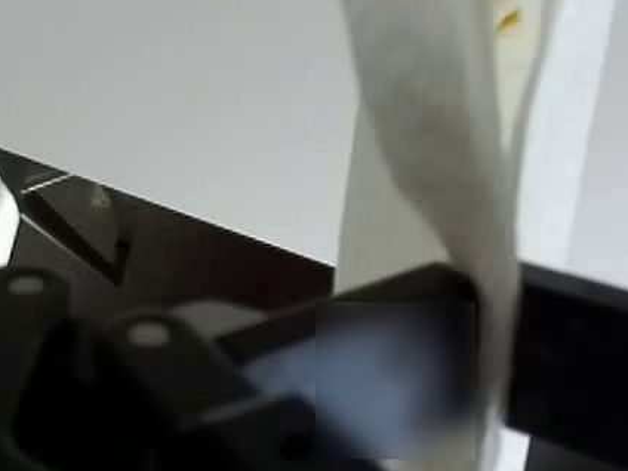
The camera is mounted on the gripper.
How far is it from the spot at (x=310, y=470) over to the spot at (x=132, y=246)? Answer in inches. 70.9
For this image, determine the depth of the spot at (x=336, y=396). Answer in inches. 4.9
closer to camera: the spot at (x=439, y=187) or the spot at (x=256, y=147)? spot at (x=439, y=187)
So how far away from us is the spot at (x=493, y=320) in this picture? Answer in inches. 5.4
The spot at (x=132, y=246) is how far from the camera? Answer in inches. 73.6
Give me the range from the camera to the spot at (x=399, y=254). Answer in inches. 6.0
What's the camera's distance to the spot at (x=310, y=470)? Answer in inches. 3.8
